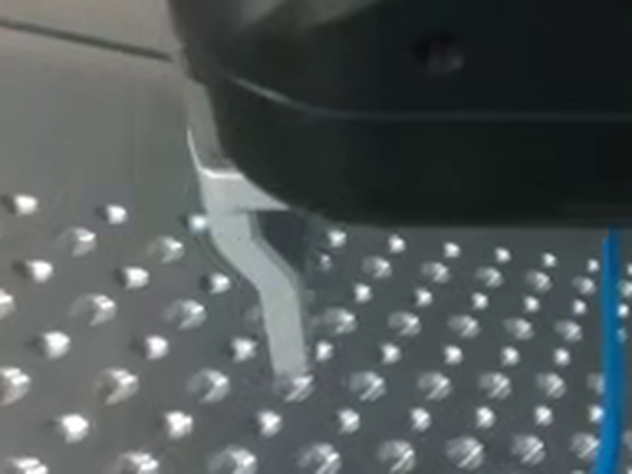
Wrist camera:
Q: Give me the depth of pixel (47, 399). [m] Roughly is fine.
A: approximately 0.19 m
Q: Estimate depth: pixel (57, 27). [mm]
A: approximately 283 mm
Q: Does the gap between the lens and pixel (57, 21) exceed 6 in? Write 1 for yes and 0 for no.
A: 1
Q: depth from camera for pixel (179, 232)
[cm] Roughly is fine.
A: approximately 24 cm
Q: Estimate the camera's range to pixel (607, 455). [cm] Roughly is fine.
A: approximately 24 cm
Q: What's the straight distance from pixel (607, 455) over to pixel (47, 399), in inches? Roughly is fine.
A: approximately 5 in
